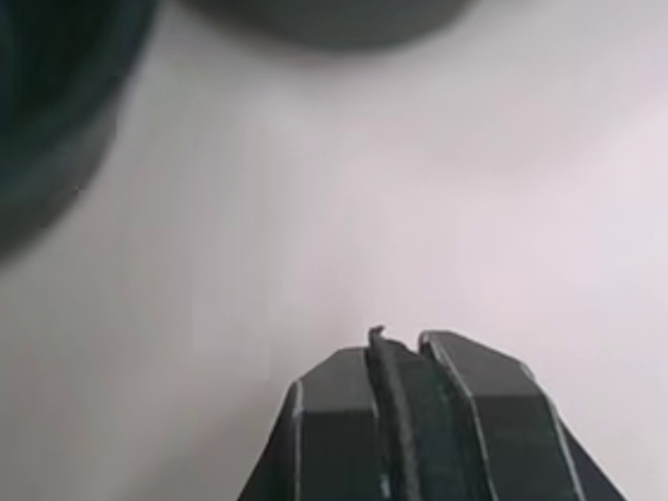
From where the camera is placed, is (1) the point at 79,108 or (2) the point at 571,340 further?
(2) the point at 571,340

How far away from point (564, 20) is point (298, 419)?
10.0 centimetres

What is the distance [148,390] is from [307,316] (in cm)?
2.1

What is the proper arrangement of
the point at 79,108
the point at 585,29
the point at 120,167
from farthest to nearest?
the point at 585,29
the point at 120,167
the point at 79,108

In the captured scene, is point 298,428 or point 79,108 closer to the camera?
point 298,428

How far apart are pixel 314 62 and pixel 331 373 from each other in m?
0.061

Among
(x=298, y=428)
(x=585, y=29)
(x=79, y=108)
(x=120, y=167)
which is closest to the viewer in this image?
(x=298, y=428)

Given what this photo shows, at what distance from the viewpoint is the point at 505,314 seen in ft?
0.412

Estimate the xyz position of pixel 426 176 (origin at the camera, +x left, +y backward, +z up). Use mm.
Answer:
(-13, -130, 10)

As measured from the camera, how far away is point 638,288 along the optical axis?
13.4 centimetres

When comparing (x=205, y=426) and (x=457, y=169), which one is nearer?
(x=205, y=426)

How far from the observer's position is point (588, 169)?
14.0 centimetres

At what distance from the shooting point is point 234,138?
12.3cm

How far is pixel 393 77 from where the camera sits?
0.134m

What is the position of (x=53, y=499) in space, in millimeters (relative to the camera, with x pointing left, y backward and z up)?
(30, -100, -27)

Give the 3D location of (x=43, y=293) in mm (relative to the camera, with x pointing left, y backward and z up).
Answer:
(34, -109, -5)

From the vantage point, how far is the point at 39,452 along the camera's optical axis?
102 millimetres

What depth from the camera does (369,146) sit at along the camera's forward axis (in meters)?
0.129

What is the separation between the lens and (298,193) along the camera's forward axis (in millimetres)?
122

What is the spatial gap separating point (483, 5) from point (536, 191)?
0.032 metres

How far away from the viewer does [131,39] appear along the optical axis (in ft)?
0.322

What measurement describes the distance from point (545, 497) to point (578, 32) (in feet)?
0.339
